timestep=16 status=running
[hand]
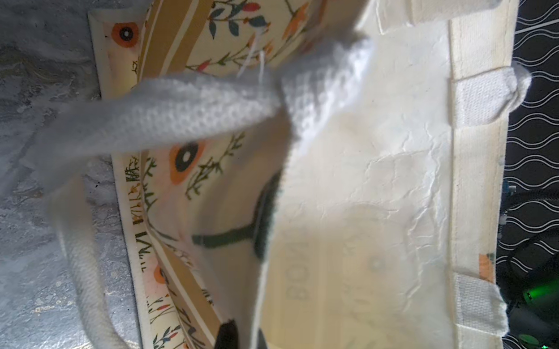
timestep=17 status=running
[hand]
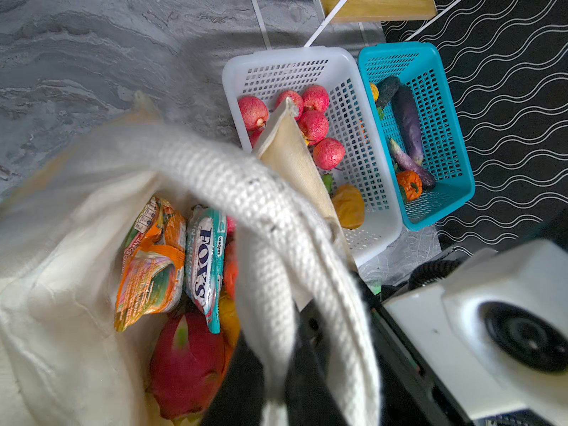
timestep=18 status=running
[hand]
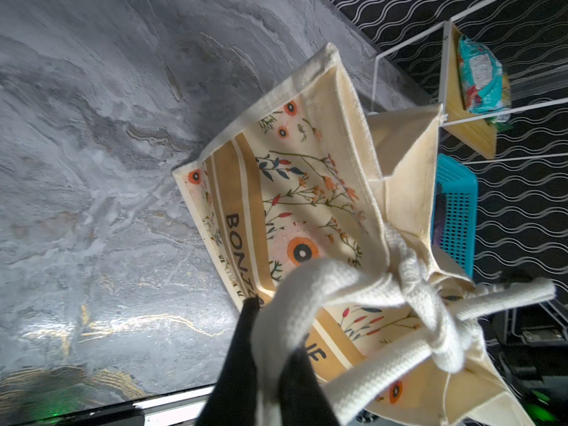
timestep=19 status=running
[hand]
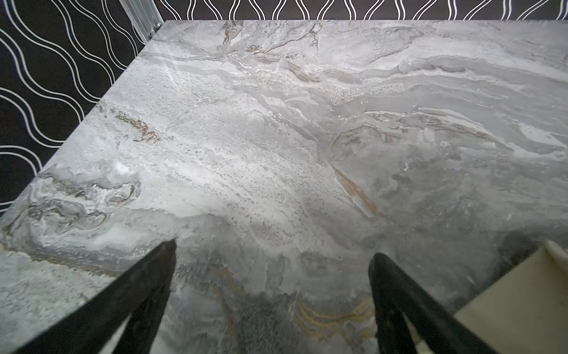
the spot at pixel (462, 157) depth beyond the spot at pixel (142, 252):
0.025 m
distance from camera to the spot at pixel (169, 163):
0.205 m
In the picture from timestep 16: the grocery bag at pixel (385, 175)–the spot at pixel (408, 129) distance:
0.039 m
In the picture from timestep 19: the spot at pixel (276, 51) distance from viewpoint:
0.336 m
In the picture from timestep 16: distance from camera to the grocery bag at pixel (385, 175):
0.268 m
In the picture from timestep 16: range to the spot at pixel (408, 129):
0.253 m
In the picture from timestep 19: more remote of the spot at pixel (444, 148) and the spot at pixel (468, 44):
the spot at pixel (468, 44)
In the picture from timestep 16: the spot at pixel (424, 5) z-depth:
0.172 m
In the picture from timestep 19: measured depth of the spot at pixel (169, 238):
0.158 m
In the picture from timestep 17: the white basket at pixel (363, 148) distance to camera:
0.465 m
